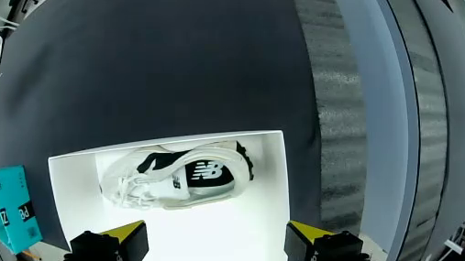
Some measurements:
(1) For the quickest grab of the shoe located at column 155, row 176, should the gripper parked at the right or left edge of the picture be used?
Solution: left
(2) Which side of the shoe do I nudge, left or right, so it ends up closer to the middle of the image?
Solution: left
